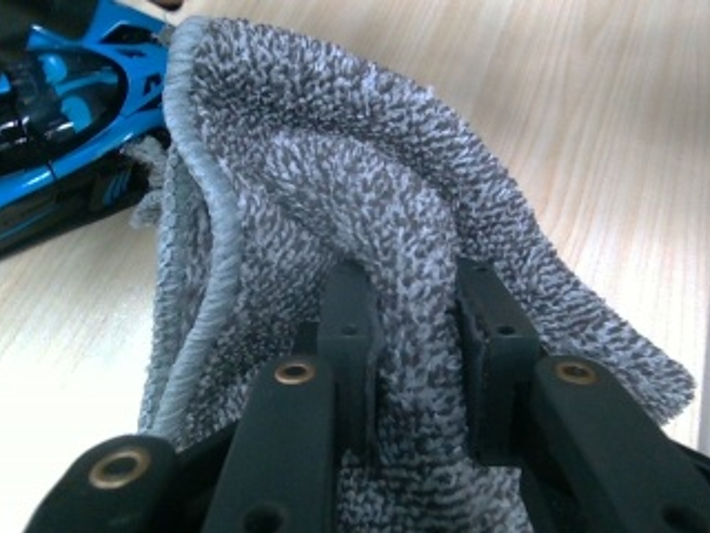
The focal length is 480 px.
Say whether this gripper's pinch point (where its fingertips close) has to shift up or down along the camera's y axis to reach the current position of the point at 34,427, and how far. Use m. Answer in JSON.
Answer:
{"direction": "down", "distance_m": 0.038}

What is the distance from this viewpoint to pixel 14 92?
0.456 feet

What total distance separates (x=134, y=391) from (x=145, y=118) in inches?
3.30

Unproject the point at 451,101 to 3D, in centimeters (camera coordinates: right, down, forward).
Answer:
(4.0, -6.8, 19.8)

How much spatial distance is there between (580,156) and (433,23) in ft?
0.286

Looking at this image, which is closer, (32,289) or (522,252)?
(522,252)

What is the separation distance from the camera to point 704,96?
0.218 metres

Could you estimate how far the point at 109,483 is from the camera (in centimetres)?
5.3

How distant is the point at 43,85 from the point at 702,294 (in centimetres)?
23.7

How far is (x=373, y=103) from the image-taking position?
0.308 feet

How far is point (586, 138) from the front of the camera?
200 mm

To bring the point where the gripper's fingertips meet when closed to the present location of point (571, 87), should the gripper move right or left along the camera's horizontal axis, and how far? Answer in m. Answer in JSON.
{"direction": "right", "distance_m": 0.084}

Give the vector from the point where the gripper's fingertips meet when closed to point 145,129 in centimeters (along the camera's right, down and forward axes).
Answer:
(-7.7, -5.0, 3.8)

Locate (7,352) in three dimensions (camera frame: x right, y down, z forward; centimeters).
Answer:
(-10.2, 2.5, 14.1)

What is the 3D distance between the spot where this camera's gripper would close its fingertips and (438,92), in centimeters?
11.9

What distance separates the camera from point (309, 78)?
0.093m

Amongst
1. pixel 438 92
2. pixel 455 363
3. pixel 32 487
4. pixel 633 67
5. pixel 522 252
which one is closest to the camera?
pixel 455 363

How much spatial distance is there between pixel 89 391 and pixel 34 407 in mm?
15

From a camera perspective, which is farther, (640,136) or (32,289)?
(640,136)

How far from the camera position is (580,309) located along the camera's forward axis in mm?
94

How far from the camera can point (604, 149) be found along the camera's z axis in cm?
19.8

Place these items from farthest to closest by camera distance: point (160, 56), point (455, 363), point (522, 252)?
1. point (160, 56)
2. point (522, 252)
3. point (455, 363)

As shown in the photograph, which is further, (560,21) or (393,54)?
(560,21)

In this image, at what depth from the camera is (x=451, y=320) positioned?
0.258 feet

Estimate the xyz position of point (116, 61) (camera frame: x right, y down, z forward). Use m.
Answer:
(-0.078, -0.067, 0.157)

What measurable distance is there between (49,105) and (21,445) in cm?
9.8

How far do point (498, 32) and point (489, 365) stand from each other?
0.648ft
